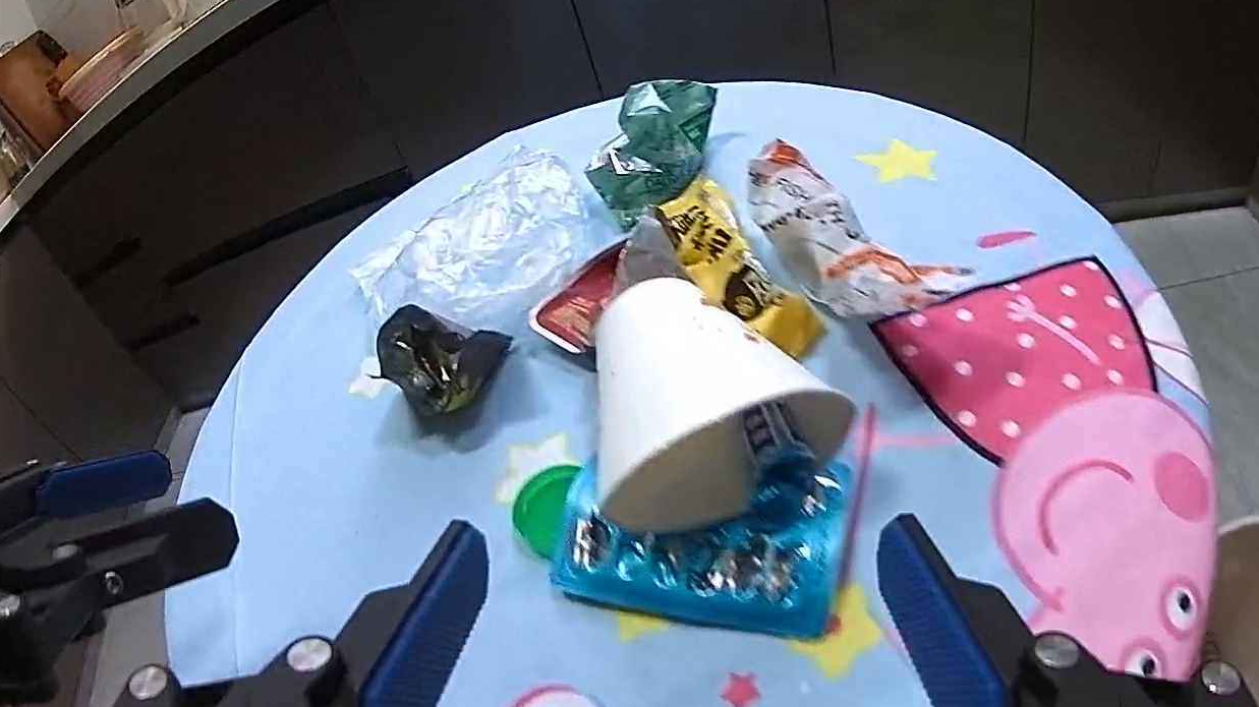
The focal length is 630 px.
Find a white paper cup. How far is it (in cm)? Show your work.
Location: (682, 366)
Opposite edges: (615, 523), (754, 333)
Span in pixels = √((754 − 615)² + (523 − 333)²) = 235 px
Actual span ≈ 7.5 cm
Distance from the camera = focal length × actual span ÷ span in pixels = 630 × 7.5 ÷ 235 = 20.1 cm
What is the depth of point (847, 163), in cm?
35.2
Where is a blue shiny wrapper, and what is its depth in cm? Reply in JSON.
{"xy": [738, 573], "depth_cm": 19.4}
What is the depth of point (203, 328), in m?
1.093
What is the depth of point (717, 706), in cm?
17.5
